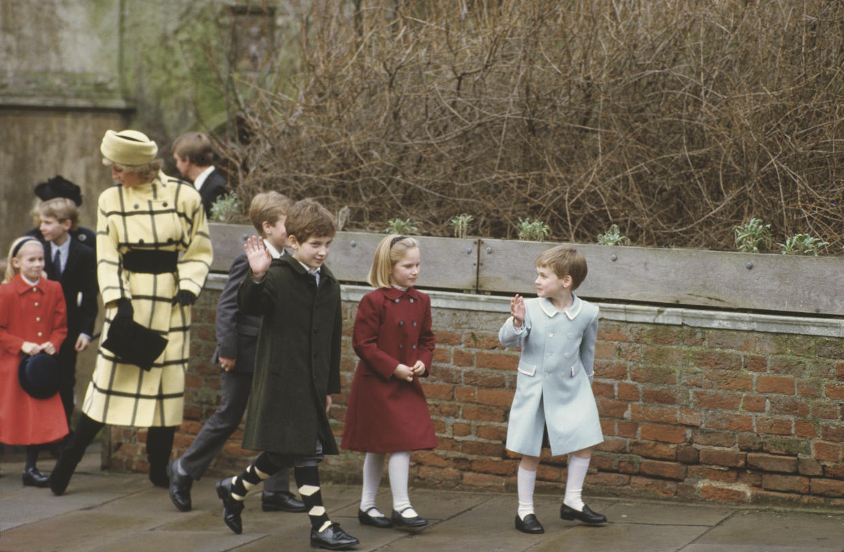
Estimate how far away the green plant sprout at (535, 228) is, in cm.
1285.2
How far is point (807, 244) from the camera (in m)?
11.461
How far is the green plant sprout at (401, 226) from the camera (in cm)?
1353.1
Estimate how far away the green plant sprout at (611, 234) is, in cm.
1233.6
